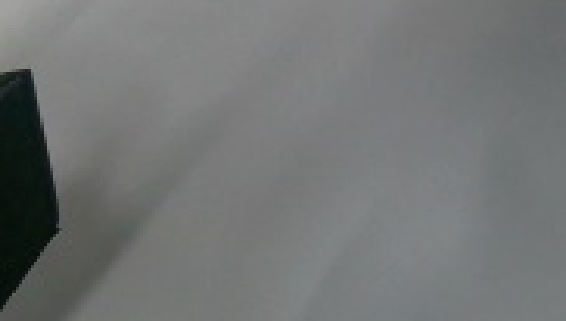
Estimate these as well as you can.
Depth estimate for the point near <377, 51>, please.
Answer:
200 mm
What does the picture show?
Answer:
A mostly plain, pale grey surface with soft shadows and a dark, angular object partly in view at the left edge.
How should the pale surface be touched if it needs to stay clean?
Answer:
Touch it lightly with something clean and dry, since pale surfaces can show marks easily.
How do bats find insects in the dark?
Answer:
Many bats make high-pitched calls and listen for the echoes.
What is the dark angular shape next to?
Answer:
The left edge of the photo.
